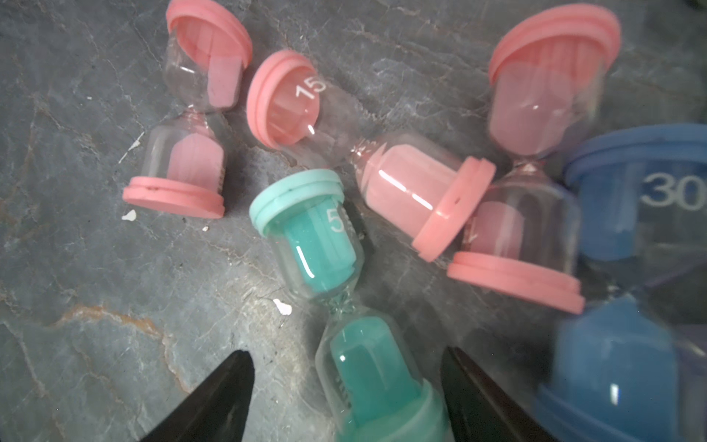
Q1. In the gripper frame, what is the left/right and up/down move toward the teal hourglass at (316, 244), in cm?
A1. Move the gripper 1.3 centimetres to the left and 3.5 centimetres up.

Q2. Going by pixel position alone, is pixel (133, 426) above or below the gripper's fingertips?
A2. In the image, pixel (133, 426) is below the gripper's fingertips.

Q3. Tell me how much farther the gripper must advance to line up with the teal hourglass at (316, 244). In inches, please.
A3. That'd be 0.9 inches.

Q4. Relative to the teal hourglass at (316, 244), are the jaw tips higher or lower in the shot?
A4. The jaw tips are lower in the shot.

